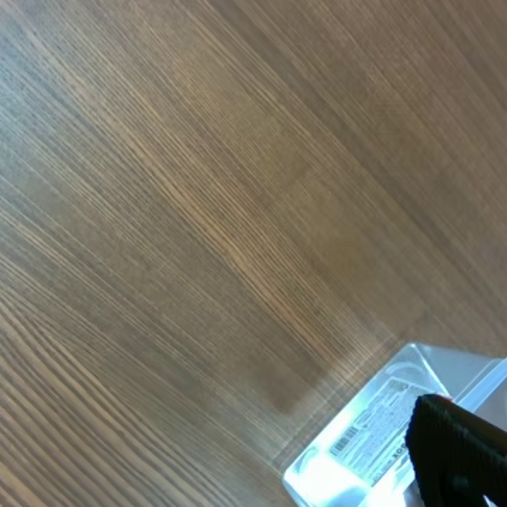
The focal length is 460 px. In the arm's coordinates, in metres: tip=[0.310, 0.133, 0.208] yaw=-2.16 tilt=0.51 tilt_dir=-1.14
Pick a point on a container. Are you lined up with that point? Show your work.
Container: at (351, 471)
Where the gripper would land: (100, 294)
Offset right in the image ≈ 0.160 m
Offset up in the image ≈ -0.115 m
Image right, in the arm's axes = (cos(yaw), sin(yaw)) = (cos(-2.16), sin(-2.16)) = (-0.556, -0.831)
Image up, in the arm's axes = (-sin(yaw), cos(yaw)) = (0.831, -0.556)
Move = offset right × image right + offset up × image up = 0.160 × (-0.556, -0.831) + (-0.115) × (0.831, -0.556) = (-0.185, -0.069) m
New position = tip + move = (0.310, 0.133) + (-0.185, -0.069) = (0.125, 0.064) m
Distance to move = √((-0.185)² + (-0.069)²) = 0.197 m
Lined up (within 0.02 m)? 0.197 ≥ 0.02, so no
